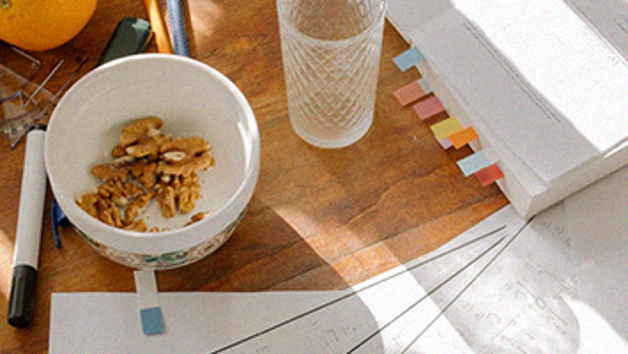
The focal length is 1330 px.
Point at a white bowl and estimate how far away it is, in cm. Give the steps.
Location: (181, 117)
Endpoints: (84, 76), (229, 234)
Span in pixels = √((229 − 84)² + (234 − 76)²) = 214 px
Physical span ≈ 11.7 cm
Distance from the camera = focal length × physical span / span in pixels = 1330 × 11.7 / 214 = 72.7 cm
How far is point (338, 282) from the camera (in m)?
0.759
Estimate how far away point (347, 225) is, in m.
0.776
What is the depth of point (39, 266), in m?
0.760
